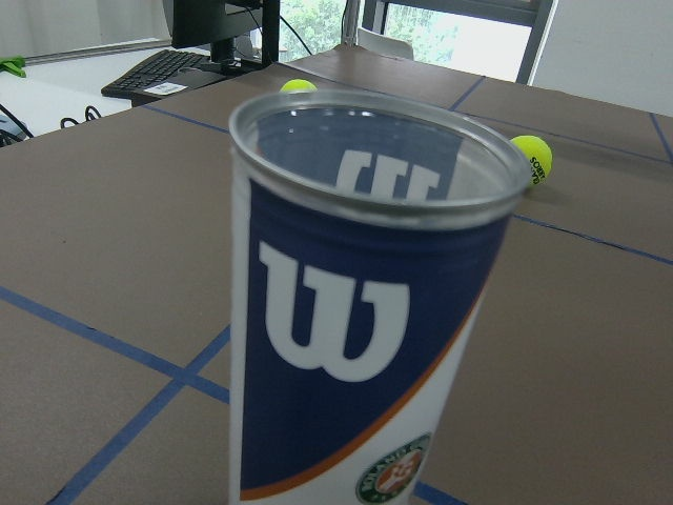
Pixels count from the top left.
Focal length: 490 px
Looking at this photo, what's the depth of the surface at <86, 397> (centimeters)? No need to be exact. Return JSON.
Answer:
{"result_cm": 30}
Estimate the true distance between the surface at <288, 433> and the surface at <125, 466>. I need it in centimeters. No need to be exact. Return JSON.
Answer:
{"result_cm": 18}
Is the surface at <194, 416> farther from the camera than the surface at <584, 148>? Return JSON.
Answer:
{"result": false}
Between the surface at <194, 416> and the surface at <86, 397>, how far is it (centimeters)? No need to be exact. Return JSON.
Answer:
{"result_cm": 7}
